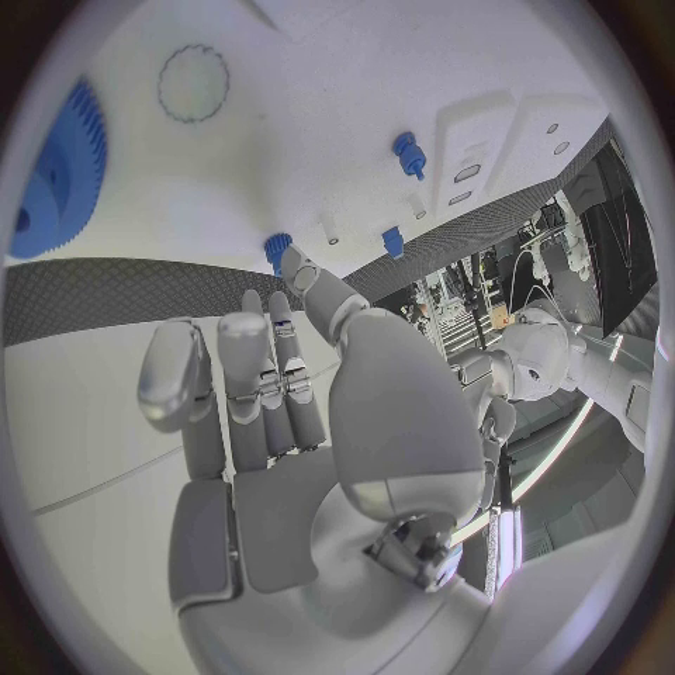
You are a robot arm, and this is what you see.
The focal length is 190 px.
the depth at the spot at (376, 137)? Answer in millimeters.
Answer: 77 mm.
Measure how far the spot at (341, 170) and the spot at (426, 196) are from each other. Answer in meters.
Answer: 0.094 m.
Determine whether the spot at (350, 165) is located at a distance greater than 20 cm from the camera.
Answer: No.
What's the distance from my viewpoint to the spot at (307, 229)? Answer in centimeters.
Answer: 14.0 cm.
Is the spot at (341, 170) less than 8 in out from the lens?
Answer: Yes.
